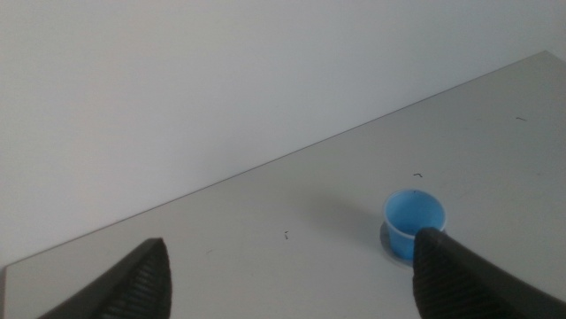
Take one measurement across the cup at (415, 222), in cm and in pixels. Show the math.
True size ≈ 7.6 cm
Endpoints: (387, 229), (445, 216)
Size in pixels = √((445 - 387)² + (229 - 216)²) = 59 px
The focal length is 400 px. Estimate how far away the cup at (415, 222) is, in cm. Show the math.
Distance from the camera = focal length × true size / size in pixels = 400 × 7.6 / 59 = 51.5 cm
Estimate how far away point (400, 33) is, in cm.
61.4
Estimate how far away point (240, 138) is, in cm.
62.1
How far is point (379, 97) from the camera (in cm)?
68.9
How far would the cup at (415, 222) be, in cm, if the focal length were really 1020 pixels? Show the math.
Distance from the camera = focal length × true size / size in pixels = 1020 × 7.6 / 59 = 131.4 cm
